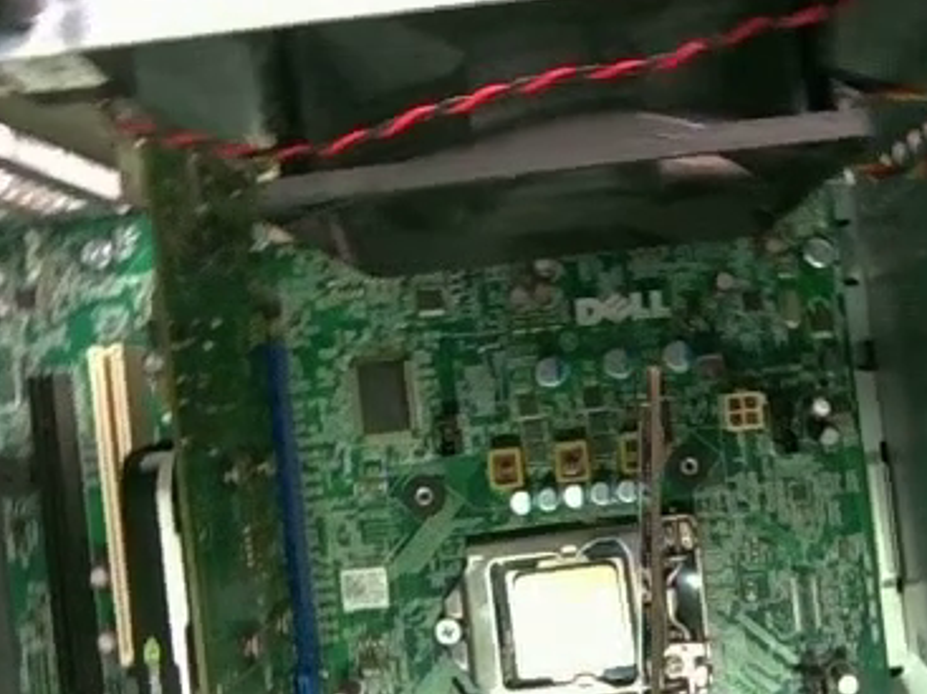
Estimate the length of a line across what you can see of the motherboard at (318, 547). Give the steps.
Actual size: about 24.3 cm
Opposite edges: (11, 568), (870, 510)
Apparent size = sqrt((870 - 11)^2 + (568 - 510)^2) = 861 px
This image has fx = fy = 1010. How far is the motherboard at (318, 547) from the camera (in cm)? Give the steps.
Distance = focal length * actual size / apparent size = 1010 * 24.3 / 861 = 28.5 cm
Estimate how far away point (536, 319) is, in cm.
28.4
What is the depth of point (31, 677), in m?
0.279
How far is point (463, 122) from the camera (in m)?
0.140
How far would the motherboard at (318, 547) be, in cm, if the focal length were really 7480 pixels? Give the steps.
Distance = focal length * actual size / apparent size = 7480 * 24.3 / 861 = 211.1 cm
